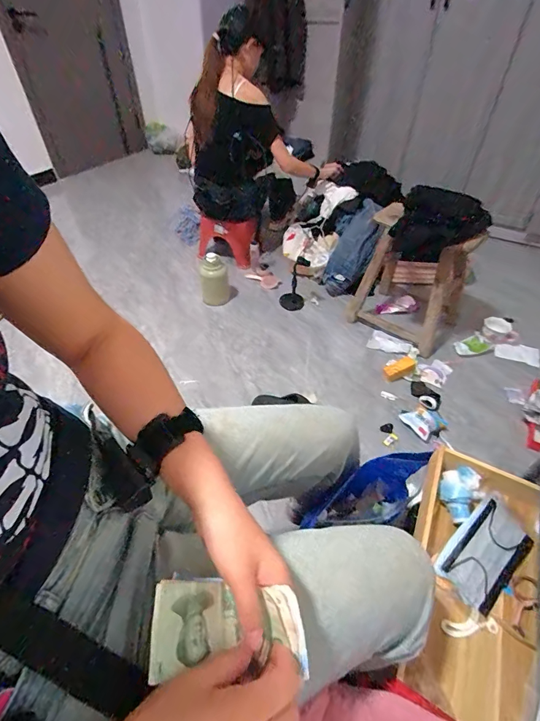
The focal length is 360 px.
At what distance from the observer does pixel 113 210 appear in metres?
2.114

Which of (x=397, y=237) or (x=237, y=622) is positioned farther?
(x=397, y=237)

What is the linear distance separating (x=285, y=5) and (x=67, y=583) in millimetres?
2827

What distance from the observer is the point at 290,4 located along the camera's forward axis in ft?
6.576

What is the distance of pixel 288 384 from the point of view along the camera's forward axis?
1.265 meters

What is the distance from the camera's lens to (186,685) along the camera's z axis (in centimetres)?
25.2

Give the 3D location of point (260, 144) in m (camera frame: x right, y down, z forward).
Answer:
(-0.038, -0.863, 1.436)

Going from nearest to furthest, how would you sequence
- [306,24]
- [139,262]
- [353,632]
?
[353,632] → [139,262] → [306,24]

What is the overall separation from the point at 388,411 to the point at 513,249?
152.3 cm

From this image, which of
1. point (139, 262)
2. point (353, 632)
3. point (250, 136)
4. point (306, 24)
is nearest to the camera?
point (353, 632)

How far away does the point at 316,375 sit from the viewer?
1.313 m

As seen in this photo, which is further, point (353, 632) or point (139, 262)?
point (139, 262)

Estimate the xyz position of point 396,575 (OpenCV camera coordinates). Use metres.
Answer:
(0.142, 0.241, 0.404)

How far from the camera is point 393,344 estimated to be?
142.3cm

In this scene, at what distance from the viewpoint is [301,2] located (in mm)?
1999

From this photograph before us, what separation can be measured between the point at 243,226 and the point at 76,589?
1693 millimetres

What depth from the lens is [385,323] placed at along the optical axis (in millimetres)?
1461

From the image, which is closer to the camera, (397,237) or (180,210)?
(397,237)

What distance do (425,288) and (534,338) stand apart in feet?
2.363

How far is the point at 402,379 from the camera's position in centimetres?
128.2

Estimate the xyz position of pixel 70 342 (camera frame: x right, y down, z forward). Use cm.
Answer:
(-18.7, -1.7, 33.8)

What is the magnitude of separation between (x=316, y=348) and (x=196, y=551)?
1.050 meters

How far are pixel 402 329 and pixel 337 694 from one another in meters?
1.214
